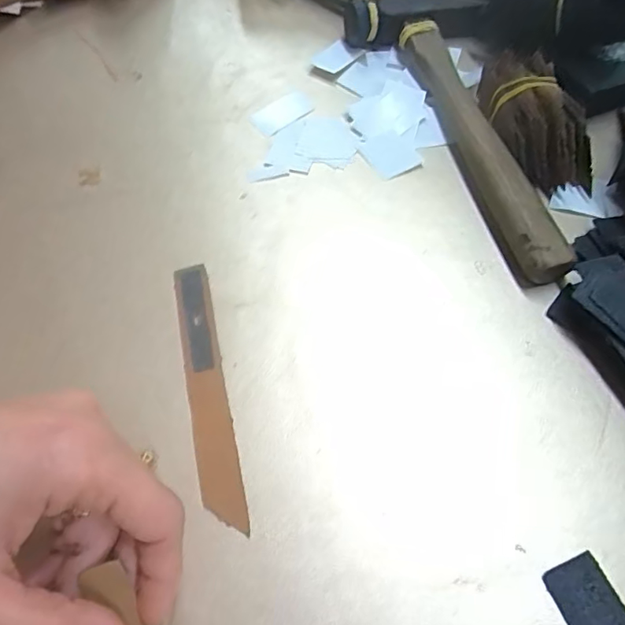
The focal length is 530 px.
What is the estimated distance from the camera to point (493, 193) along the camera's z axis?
268 millimetres

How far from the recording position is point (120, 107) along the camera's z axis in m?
0.324

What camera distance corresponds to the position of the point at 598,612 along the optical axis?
0.639ft

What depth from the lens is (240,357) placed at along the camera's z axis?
9.63 inches

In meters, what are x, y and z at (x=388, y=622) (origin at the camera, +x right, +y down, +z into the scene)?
(0.028, 0.115, 0.196)

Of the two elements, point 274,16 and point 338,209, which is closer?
point 338,209

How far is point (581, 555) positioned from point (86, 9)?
0.430 meters

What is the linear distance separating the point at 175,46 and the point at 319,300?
209 millimetres

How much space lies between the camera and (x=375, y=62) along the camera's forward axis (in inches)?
13.13

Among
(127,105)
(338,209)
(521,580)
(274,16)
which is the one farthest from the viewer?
(274,16)

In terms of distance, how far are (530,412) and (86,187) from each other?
10.08 inches

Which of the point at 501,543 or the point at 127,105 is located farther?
the point at 127,105

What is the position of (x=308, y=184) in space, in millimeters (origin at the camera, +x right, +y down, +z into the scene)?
(-2, -71, 295)

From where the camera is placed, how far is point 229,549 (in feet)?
0.680

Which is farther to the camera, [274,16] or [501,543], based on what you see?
[274,16]

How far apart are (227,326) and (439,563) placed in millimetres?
136

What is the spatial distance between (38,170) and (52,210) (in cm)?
3.1

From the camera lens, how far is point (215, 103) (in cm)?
32.4

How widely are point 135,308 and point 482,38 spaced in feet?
0.898

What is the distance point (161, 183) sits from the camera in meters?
0.294

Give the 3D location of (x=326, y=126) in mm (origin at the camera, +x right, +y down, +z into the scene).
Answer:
(8, -110, 313)

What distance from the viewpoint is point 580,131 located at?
26.6 centimetres

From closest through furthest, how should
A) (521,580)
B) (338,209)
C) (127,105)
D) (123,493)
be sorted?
(123,493)
(521,580)
(338,209)
(127,105)
